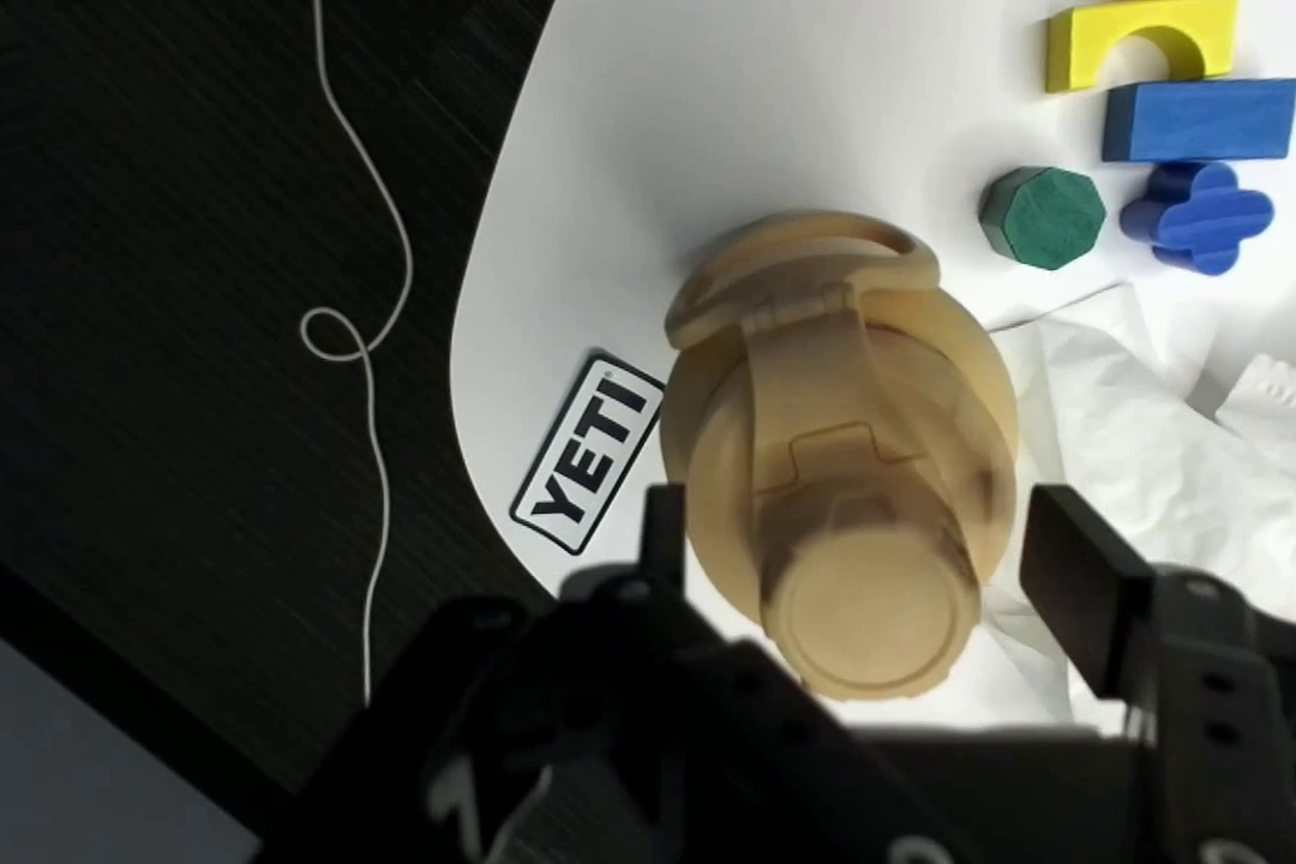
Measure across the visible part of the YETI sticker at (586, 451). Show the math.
Actual size ~ 4.4 cm
Edges: (549, 431), (625, 473)
Apparent size = sqrt((625 - 549)**2 + (473 - 431)**2) = 87 px
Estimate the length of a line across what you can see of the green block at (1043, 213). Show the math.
Actual size ~ 3.7 cm
Edges: (1027, 263), (1058, 169)
Apparent size = sqrt((1058 - 1027)**2 + (263 - 169)**2) = 99 px
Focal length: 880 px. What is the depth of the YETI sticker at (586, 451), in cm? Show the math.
Distance = focal length * actual size / apparent size = 880 * 4.4 / 87 = 44.5 cm
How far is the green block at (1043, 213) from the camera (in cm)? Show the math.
Distance = focal length * actual size / apparent size = 880 * 3.7 / 99 = 32.9 cm
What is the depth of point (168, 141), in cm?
122.7
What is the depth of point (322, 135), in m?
1.206
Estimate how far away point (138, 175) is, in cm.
124.6
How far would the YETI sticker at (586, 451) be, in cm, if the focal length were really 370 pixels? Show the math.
Distance = focal length * actual size / apparent size = 370 * 4.4 / 87 = 18.7 cm
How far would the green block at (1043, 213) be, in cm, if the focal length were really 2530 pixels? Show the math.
Distance = focal length * actual size / apparent size = 2530 * 3.7 / 99 = 94.6 cm
